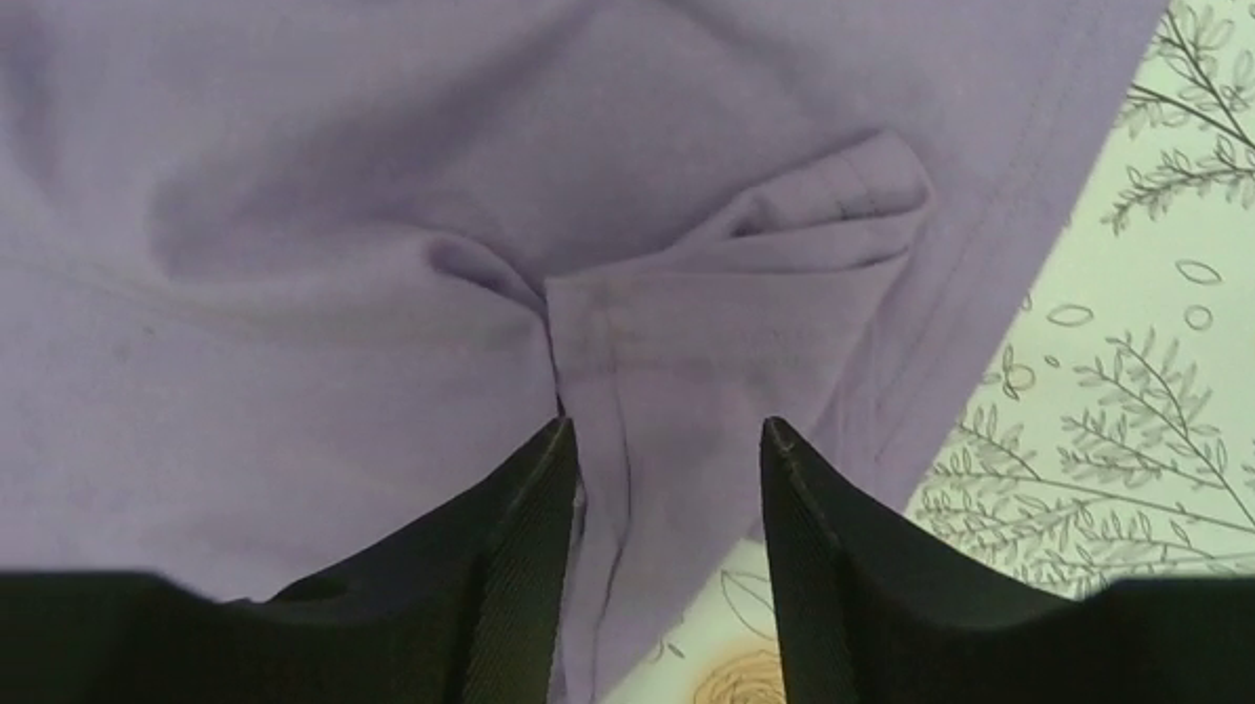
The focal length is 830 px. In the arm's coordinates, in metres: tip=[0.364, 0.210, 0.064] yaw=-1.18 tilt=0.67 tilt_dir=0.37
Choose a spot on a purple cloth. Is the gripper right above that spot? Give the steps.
Purple cloth: pixel (417, 131)
Going straight down, the gripper lands at: (664, 372)
Error right in the picture ≈ -0.055 m
Error up in the picture ≈ 0.055 m
Picture right, in the arm's axes = (cos(yaw), sin(yaw)) = (cos(-1.18), sin(-1.18)) = (0.381, -0.925)
Picture up, in the arm's axes = (-sin(yaw), cos(yaw)) = (0.925, 0.381)
Move = error right × picture right + error up × picture up = -0.055 × (0.381, -0.925) + 0.055 × (0.925, 0.381) = (0.030, 0.072) m
New position = tip + move = (0.364, 0.210) + (0.030, 0.072) = (0.394, 0.282) m
Length of the move = √(0.030² + 0.072²) = 0.078 m
Lined up (within 0.02 m)? 0.078 ≥ 0.02, so no
